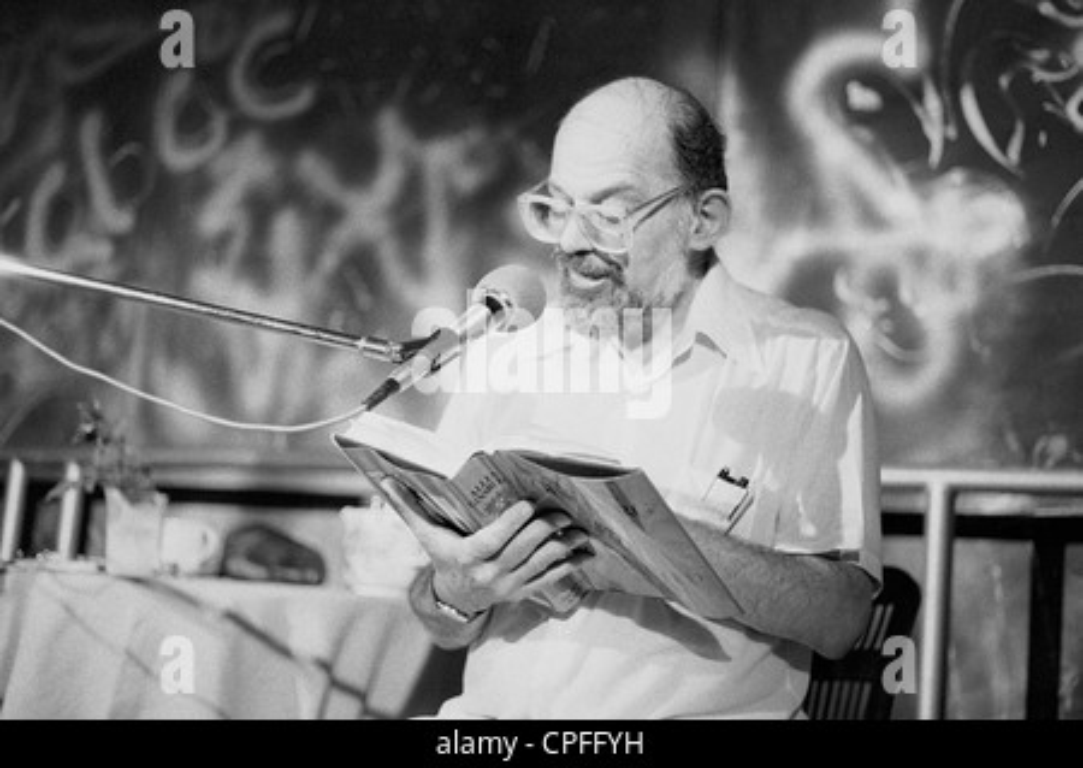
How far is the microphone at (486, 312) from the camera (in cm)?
150.6
